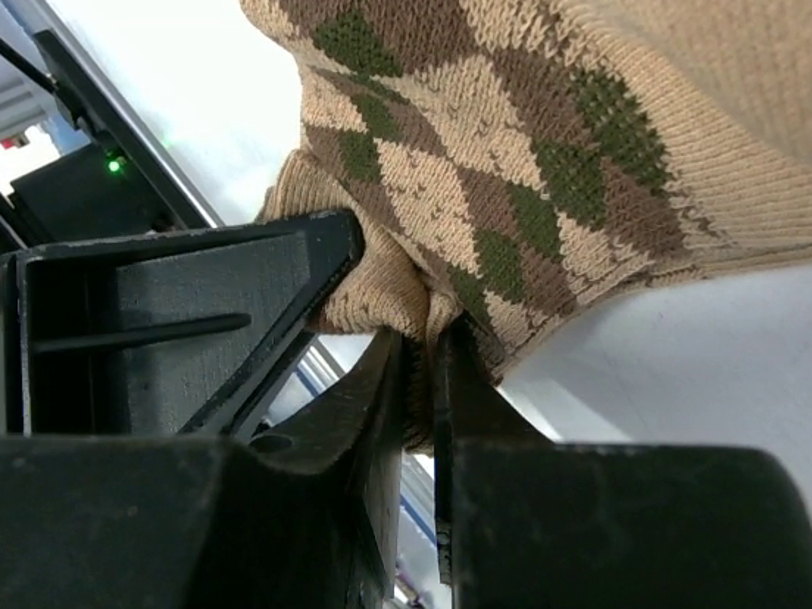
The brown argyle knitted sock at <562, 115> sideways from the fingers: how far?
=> Looks like 2.1 centimeters right.
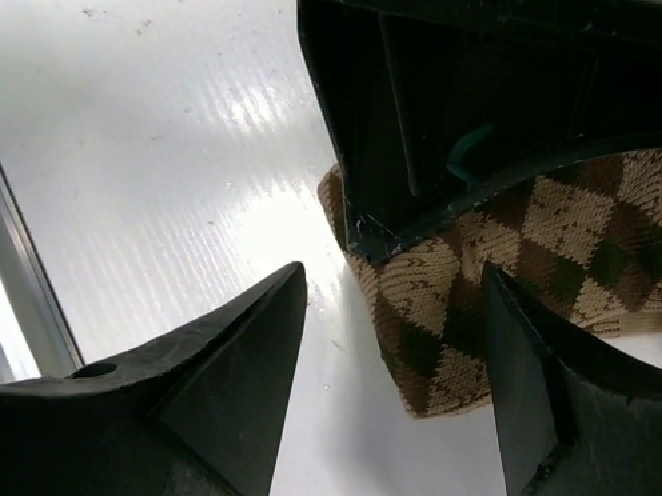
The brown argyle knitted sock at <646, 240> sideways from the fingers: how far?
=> Looks like 7.7 centimeters right.
